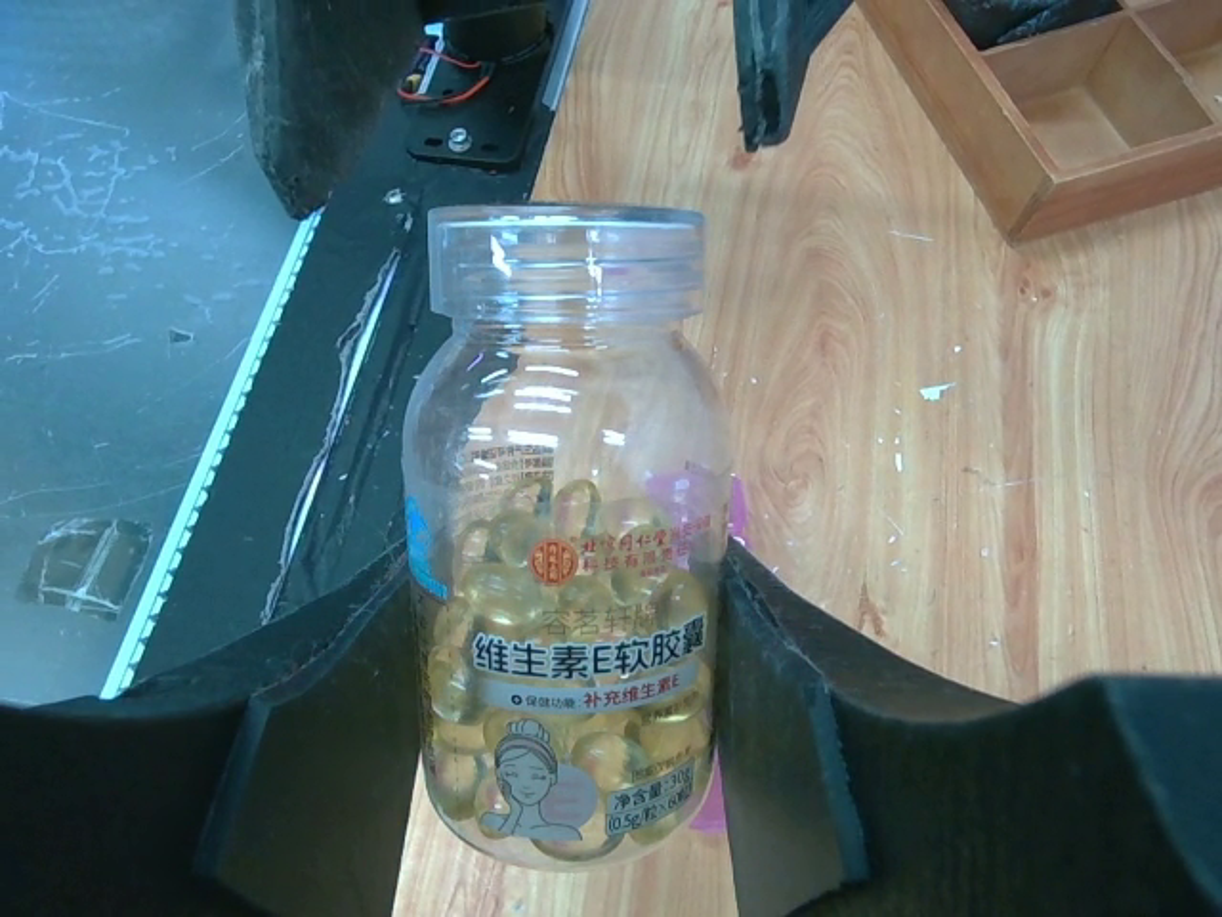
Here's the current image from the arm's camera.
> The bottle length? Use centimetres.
Estimated 8.9 centimetres.
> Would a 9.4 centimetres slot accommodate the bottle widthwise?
yes
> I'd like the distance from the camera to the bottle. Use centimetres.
Estimated at 9.1 centimetres.
